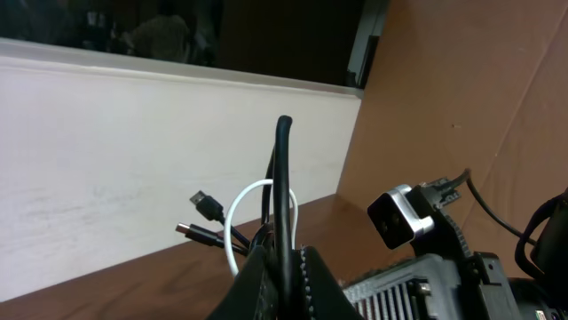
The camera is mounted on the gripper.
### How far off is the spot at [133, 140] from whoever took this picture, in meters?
0.482

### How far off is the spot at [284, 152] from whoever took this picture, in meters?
0.103

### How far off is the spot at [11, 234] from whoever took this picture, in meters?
0.408

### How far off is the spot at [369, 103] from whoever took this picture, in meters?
0.942

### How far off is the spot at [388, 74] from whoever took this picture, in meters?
0.887

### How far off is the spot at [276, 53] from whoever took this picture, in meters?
0.737

